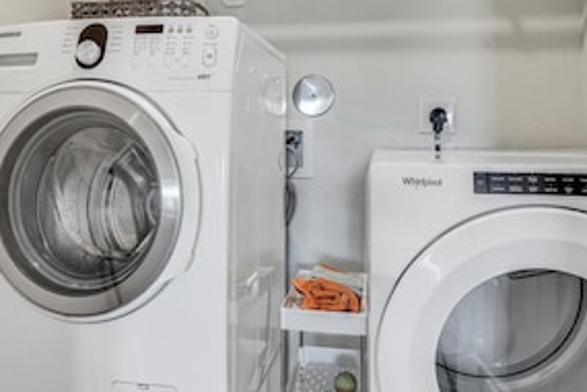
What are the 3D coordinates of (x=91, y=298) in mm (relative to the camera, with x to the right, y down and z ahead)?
(-415, 202, 1066)

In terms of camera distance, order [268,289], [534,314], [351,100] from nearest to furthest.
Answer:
1. [534,314]
2. [268,289]
3. [351,100]

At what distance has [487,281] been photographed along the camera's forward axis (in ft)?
3.75

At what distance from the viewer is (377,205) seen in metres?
1.11

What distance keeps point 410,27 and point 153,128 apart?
42.6 inches

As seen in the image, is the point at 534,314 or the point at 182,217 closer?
the point at 182,217

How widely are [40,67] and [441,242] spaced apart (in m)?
0.92

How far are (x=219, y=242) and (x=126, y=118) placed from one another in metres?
0.31

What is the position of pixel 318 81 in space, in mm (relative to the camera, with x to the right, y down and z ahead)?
(79, -404, 1783)

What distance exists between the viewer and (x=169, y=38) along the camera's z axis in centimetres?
105

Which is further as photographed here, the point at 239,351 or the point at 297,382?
the point at 297,382

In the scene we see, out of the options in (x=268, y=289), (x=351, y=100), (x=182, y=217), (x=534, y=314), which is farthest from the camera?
(x=351, y=100)

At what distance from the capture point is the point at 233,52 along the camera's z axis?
1.04 m

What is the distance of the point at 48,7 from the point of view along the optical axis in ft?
4.80

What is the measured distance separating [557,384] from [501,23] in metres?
1.09

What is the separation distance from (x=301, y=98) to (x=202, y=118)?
82cm

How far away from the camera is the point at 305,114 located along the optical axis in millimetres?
1793

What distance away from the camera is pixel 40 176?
1147mm

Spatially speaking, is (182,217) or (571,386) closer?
(182,217)

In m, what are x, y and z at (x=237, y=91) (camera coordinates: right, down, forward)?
(-0.12, -0.22, 1.06)

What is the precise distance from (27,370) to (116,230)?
1.10 ft

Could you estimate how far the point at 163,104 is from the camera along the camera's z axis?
40.4 inches

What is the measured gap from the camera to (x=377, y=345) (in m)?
1.10
